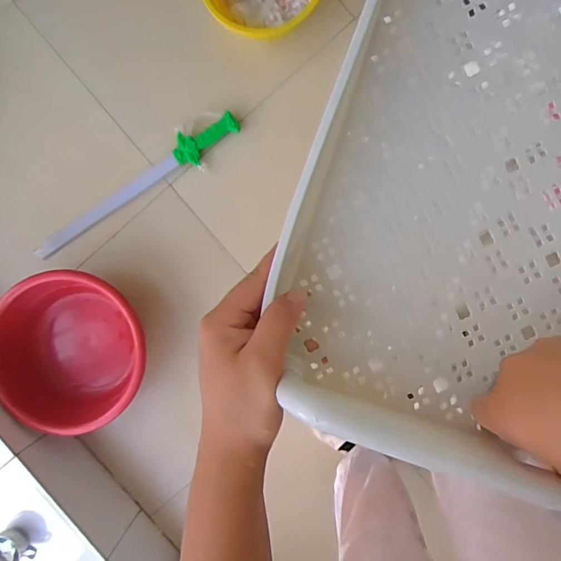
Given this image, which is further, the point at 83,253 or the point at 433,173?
the point at 83,253

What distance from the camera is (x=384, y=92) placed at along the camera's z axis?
29.8cm

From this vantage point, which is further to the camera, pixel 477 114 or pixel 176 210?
pixel 176 210

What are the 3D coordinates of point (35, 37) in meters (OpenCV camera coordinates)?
(-0.567, -0.565, 0.998)

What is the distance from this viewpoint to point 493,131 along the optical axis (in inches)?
11.76

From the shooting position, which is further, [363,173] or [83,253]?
[83,253]

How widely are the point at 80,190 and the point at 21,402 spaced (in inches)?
19.84

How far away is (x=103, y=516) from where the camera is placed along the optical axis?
955mm

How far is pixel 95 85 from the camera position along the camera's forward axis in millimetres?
1017

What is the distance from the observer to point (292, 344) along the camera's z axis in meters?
0.307

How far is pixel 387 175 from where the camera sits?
1.002ft

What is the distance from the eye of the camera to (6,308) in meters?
0.894

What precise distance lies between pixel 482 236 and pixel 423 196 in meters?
0.050

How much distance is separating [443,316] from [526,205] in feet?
0.316

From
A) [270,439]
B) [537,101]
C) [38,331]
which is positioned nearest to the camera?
[270,439]

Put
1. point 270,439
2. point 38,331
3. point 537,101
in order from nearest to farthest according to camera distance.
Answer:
1. point 270,439
2. point 537,101
3. point 38,331

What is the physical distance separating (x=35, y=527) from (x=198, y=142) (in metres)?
0.903

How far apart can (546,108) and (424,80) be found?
0.277 feet

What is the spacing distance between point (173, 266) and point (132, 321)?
20.3cm

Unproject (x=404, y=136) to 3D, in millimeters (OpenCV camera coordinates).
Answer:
(87, -101, 303)

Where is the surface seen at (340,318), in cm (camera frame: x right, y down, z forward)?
(4.3, 2.7, 30.8)

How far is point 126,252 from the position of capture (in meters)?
1.063

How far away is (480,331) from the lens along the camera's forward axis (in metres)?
0.303
